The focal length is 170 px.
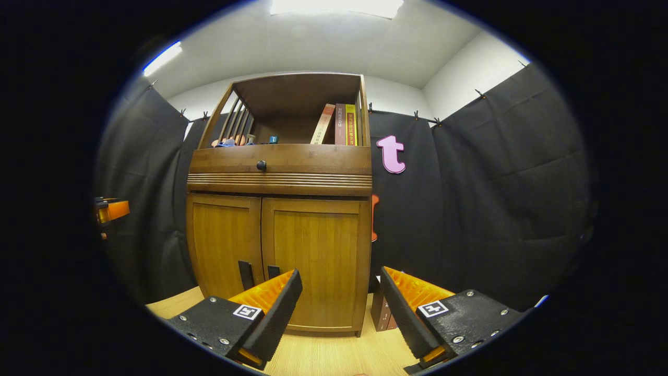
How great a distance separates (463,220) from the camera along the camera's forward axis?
0.794 metres

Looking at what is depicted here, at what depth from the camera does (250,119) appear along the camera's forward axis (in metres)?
0.857

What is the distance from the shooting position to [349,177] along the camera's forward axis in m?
0.421

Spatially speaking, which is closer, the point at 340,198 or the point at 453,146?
the point at 340,198

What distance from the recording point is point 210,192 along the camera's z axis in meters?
0.389

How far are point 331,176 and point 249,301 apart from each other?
1.203 ft

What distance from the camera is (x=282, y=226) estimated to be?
393 millimetres

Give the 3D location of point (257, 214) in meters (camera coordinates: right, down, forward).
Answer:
(-0.200, 0.065, 0.391)

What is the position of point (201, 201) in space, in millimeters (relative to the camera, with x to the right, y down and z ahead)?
(-393, 32, 375)

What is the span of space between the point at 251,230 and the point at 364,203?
0.988ft

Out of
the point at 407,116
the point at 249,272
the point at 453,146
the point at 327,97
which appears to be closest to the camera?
the point at 249,272

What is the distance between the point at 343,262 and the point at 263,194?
28.3cm

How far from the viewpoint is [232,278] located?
14.09 inches

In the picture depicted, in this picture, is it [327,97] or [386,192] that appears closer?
[327,97]

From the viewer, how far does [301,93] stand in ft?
2.210

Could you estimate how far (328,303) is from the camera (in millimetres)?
369

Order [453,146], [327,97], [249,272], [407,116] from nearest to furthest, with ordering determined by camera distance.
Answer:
[249,272] < [327,97] < [453,146] < [407,116]

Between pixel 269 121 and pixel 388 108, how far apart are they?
5.060 feet

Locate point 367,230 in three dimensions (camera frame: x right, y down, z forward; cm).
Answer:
(8.2, 11.0, 40.8)

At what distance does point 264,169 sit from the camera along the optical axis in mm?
407

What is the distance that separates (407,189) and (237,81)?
119.8cm

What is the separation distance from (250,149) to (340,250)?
1.291ft
